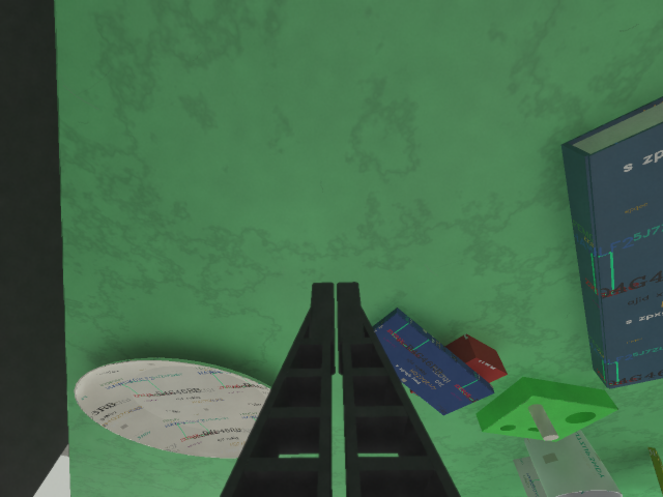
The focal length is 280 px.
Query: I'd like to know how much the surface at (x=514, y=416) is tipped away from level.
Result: 1 degree.
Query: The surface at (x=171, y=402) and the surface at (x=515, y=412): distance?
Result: 31.9cm.
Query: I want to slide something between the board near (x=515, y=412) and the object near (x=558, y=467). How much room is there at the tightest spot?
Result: 1.1cm.
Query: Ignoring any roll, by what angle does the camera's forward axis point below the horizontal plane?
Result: 53 degrees.
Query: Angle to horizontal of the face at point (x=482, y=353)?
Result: 89 degrees.
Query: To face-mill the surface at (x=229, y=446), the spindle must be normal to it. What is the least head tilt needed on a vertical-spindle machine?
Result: 25 degrees.
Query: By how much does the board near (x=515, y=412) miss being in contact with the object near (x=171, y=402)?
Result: 17.0cm.
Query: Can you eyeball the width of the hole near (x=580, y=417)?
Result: 2.3cm.
